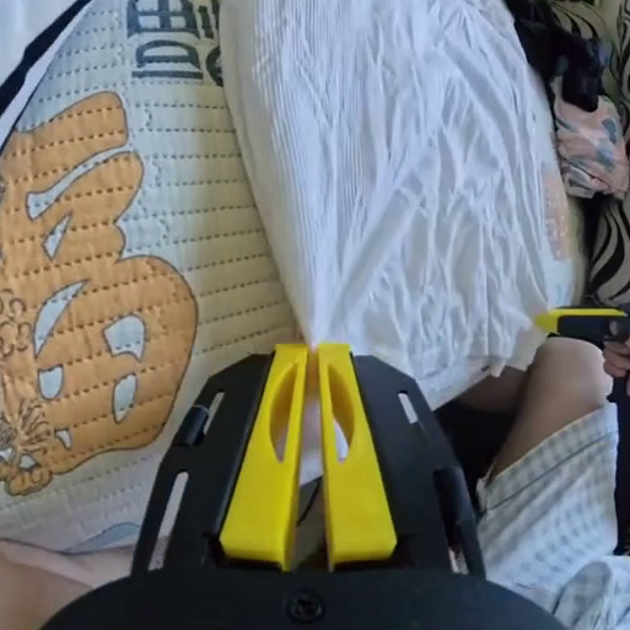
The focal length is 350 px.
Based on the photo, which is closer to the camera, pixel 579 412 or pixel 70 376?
pixel 70 376

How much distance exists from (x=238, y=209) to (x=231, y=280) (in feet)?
0.140

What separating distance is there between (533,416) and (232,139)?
553mm

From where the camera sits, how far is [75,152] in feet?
0.462

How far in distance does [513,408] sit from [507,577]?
31.0 cm

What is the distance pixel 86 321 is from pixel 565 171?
0.936 metres

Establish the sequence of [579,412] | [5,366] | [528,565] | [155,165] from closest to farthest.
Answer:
[5,366], [155,165], [528,565], [579,412]

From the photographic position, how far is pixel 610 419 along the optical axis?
0.401 m

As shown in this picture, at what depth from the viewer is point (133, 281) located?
6.46 inches

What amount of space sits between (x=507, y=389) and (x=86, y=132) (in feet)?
2.137

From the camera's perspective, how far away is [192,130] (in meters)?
0.176

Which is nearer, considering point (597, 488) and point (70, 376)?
point (70, 376)

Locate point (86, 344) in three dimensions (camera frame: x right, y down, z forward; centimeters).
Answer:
(-11.5, 1.3, 15.1)

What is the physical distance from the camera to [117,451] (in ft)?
0.534

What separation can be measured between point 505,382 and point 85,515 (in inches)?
24.18

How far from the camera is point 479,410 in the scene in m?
0.573

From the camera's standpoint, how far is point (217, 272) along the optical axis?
0.194 m

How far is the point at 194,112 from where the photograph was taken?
0.579ft

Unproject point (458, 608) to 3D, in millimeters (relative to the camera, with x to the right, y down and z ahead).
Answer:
(24, 47, 41)

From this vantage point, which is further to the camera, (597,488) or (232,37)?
(597,488)

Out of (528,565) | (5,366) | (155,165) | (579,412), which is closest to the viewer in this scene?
(5,366)

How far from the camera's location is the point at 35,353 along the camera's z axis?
135mm

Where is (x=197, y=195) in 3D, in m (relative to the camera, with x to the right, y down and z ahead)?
(-0.066, -0.067, 0.181)
